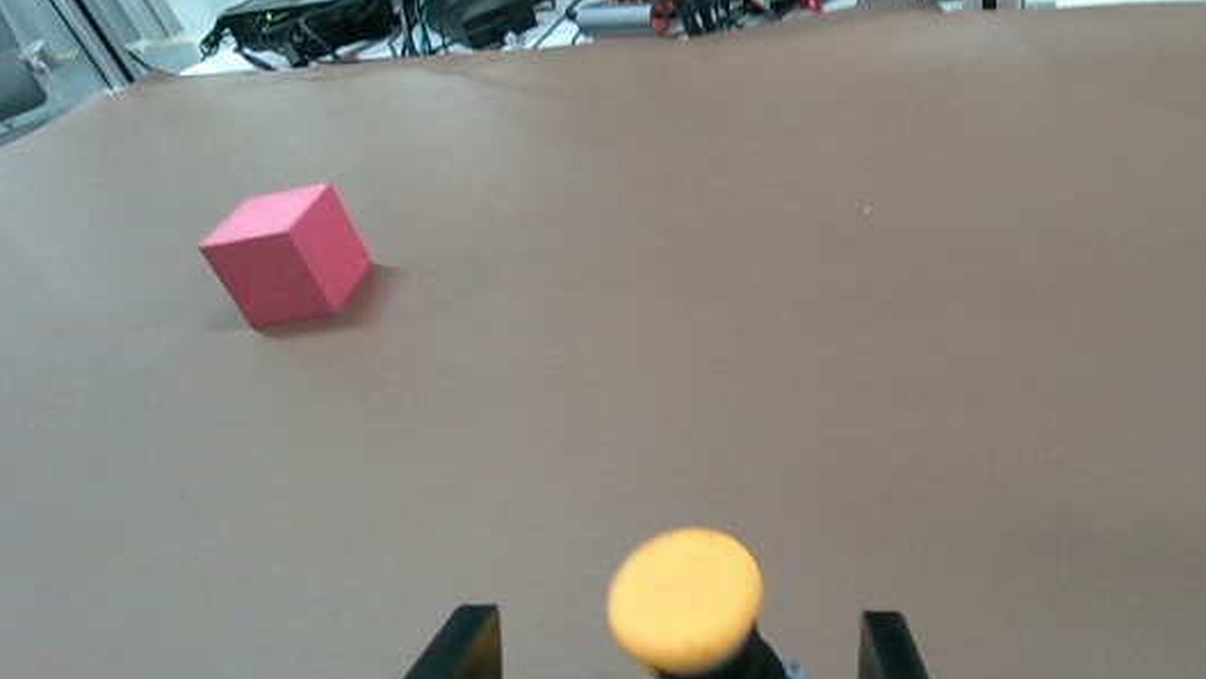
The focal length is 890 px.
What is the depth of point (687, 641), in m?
0.205
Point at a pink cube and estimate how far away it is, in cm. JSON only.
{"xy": [288, 256], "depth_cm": 50.1}
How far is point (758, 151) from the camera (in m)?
0.575
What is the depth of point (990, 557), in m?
0.290
